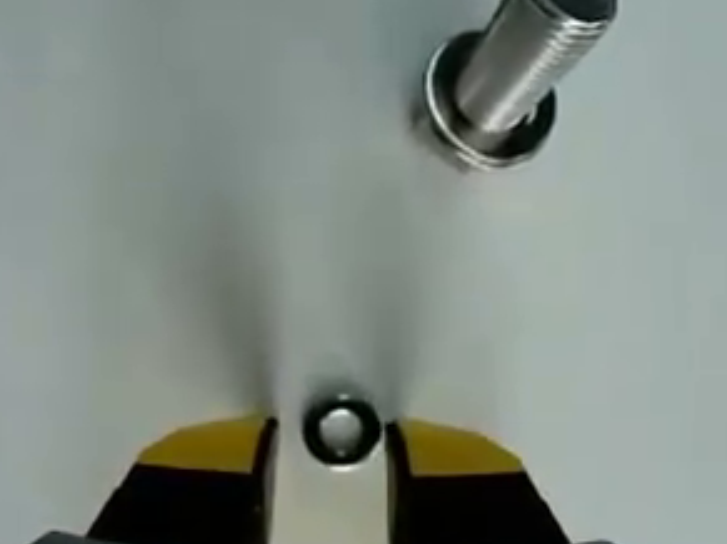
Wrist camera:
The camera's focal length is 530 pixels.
1. The small dark washer @ (343, 435) vs the upright bolt @ (513, 61): is the first one nearer the camera?
[A] No
[B] Yes
[A] No
2. Find the real distance, not the image one, between the upright bolt @ (513, 61) and the small dark washer @ (343, 435).
[A] 9.4 centimeters
[B] 5.0 centimeters
[A] 9.4 centimeters
3. Not the pixel distance, the real one: how far is the point at (283, 467) from the point at (455, 140)?
[A] 9.2 centimeters
[B] 18.1 centimeters
[A] 9.2 centimeters
